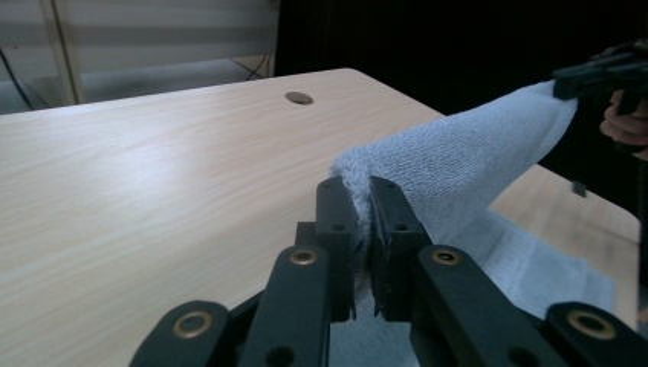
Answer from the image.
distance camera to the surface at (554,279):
13.9 in.
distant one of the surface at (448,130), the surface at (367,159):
The surface at (448,130).
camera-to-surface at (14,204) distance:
10.8 in.
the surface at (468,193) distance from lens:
7.4 in.
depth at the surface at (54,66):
47.3 in.
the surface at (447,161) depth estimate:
6.8 in.
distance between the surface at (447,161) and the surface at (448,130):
0.8 in.
